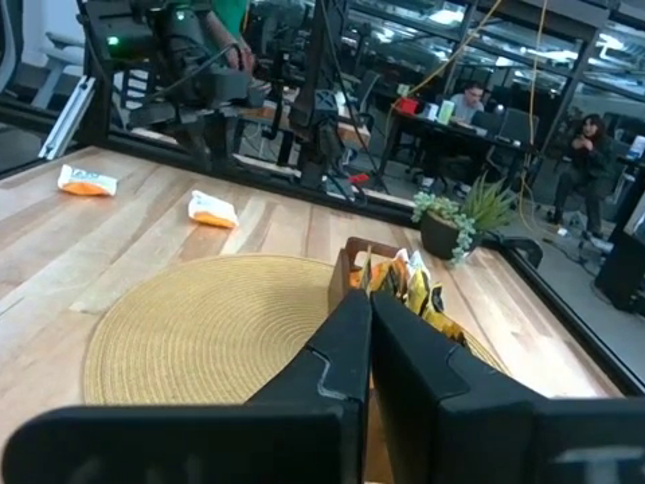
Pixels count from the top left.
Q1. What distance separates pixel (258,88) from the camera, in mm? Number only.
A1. 591

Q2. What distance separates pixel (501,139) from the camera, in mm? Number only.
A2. 3678

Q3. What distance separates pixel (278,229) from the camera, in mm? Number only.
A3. 604

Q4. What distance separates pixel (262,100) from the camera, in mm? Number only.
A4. 599

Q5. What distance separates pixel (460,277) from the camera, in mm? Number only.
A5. 617

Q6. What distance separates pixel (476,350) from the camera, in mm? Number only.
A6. 444

